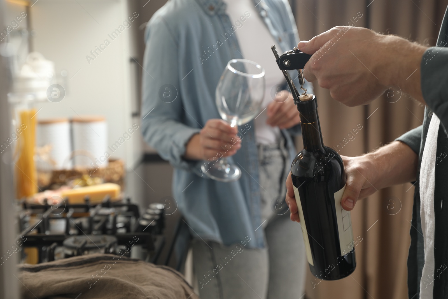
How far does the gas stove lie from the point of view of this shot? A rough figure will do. 115 cm, roughly.
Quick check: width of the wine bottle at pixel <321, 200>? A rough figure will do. roughly 7 cm
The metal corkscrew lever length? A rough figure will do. Best guess, 8 cm.
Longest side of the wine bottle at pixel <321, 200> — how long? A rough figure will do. Roughly 28 cm.
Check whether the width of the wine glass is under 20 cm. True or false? True
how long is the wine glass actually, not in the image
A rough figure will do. My estimate is 25 cm.
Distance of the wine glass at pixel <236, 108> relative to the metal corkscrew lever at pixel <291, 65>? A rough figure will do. I get 33 cm.
